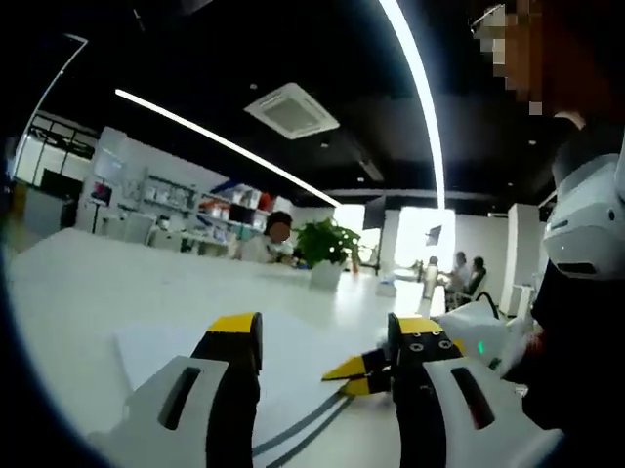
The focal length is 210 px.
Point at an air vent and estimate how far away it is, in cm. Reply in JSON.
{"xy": [287, 109], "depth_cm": 222.1}
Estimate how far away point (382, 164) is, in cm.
388.3
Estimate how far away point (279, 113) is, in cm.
232.1
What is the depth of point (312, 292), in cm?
77.1
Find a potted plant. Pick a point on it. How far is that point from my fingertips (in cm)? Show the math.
Where the fingertips would meet: at (318, 307), depth: about 12.4 cm
Potted plant: at (326, 244), depth: about 91.9 cm
Forward = object depth - fingertip depth = 91.9 - 12.4 = 79.5 cm
Right of the fingertips: about 2.0 cm
Down from the fingertips: about 2.1 cm
Straight-line distance = sqrt(forward^2 + right^2 + down^2) = sqrt(79.5^2 + 2.0^2 + 2.1^2) = 79.6 cm
